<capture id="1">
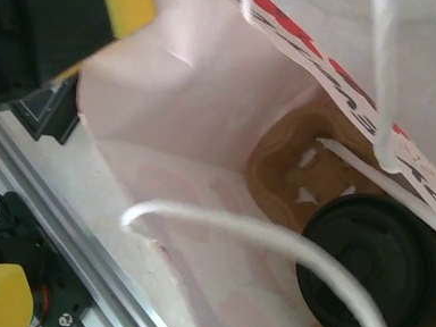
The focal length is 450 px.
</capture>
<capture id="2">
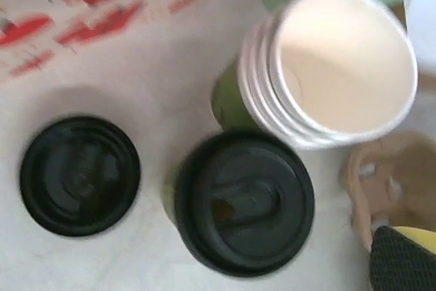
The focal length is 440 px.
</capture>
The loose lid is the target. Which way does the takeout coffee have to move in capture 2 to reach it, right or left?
left
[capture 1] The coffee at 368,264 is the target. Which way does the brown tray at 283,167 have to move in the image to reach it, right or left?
right
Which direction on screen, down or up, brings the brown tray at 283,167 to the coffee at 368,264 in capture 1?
down
